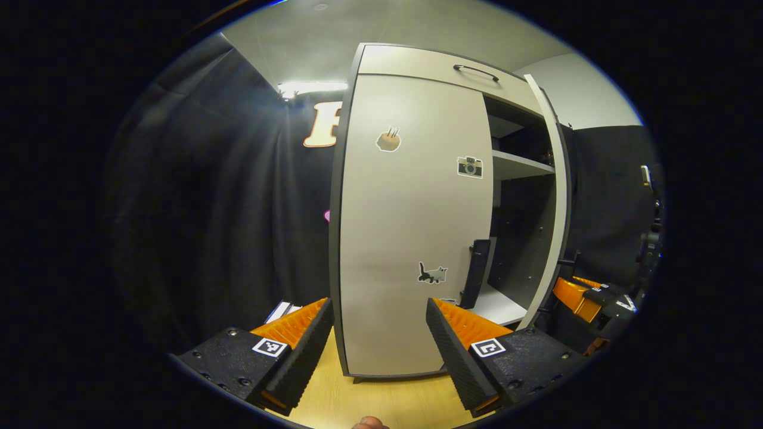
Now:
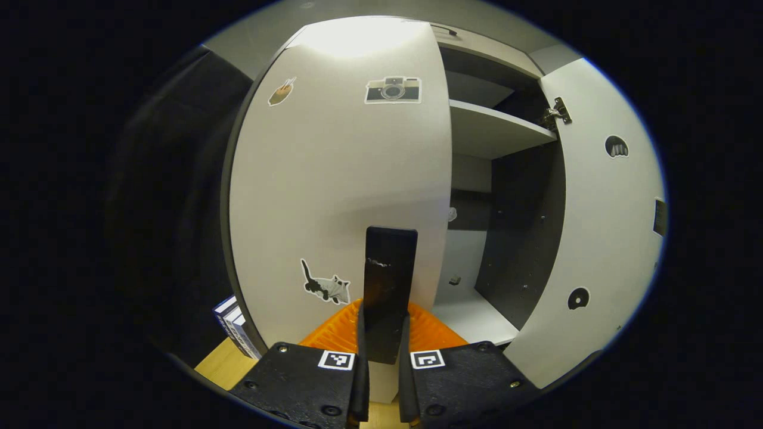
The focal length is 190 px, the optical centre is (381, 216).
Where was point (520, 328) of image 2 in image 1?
[527, 308]
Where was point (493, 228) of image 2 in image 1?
[501, 235]
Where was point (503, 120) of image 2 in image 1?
[521, 164]
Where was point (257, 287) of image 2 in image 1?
[360, 295]
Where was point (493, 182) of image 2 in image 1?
[502, 198]
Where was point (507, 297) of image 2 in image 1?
[516, 286]
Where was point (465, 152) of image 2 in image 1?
hidden
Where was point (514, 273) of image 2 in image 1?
[520, 268]
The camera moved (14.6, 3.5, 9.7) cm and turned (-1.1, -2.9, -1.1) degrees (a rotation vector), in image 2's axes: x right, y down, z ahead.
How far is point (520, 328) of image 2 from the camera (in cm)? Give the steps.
In image 1: (527, 308)
Lens distortion: too large to triangulate
Depth ≈ 25.2 cm
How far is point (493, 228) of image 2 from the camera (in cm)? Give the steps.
In image 1: (501, 235)
Lens distortion: too large to triangulate
Depth ≈ 45.1 cm
